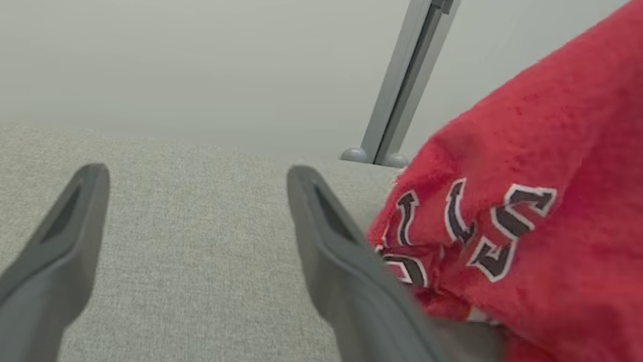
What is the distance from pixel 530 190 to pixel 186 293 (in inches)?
6.97

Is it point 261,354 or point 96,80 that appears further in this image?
point 96,80

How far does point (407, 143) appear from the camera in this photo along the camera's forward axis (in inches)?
31.44

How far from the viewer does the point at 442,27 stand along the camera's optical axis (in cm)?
70.1

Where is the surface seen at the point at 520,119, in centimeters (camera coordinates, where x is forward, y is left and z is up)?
(22.7, -8.5, 2.8)

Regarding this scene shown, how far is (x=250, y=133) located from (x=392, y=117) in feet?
0.738

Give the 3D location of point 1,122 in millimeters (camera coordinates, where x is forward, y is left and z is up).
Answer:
(372, 289, 52)

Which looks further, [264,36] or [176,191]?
[264,36]

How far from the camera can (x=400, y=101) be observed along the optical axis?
76.6 centimetres

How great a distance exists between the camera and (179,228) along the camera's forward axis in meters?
0.305

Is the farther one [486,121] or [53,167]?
[53,167]

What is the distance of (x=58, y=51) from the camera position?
614 millimetres

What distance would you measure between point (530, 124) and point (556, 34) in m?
0.586

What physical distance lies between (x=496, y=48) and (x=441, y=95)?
0.097m

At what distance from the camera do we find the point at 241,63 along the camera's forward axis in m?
0.674

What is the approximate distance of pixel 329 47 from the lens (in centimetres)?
68.4

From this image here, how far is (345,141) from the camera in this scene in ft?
2.535

